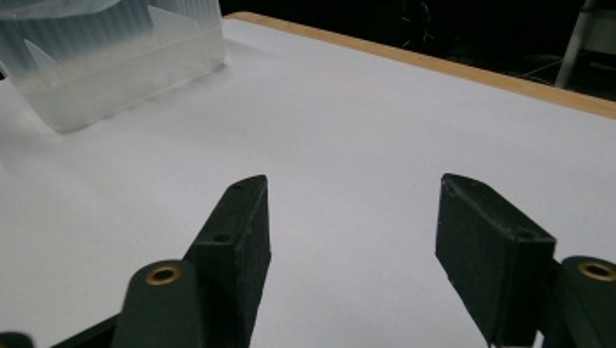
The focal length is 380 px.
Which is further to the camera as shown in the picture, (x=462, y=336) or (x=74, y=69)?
(x=74, y=69)

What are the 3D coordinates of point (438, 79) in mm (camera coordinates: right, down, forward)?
(143, -103, 411)

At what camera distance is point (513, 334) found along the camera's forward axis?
2.87 inches

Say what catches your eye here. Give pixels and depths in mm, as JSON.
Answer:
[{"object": "tray", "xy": [98, 53], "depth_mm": 489}]

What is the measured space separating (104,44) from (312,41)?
269mm

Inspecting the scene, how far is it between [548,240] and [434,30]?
2031 mm

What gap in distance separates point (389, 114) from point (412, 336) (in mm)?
224

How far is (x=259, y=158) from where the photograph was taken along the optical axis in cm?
32.8

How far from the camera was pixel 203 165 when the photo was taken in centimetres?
32.8

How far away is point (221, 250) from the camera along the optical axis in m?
0.071

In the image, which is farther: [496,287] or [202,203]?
[202,203]

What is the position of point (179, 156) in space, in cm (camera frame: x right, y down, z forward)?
(-11.3, -1.5, 34.0)

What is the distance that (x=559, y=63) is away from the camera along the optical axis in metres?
1.749

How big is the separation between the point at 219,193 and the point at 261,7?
1.343 meters

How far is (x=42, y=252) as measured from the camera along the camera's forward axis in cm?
26.5

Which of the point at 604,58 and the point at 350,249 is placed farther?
the point at 604,58

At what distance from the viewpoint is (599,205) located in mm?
249

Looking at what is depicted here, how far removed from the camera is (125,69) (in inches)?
15.65
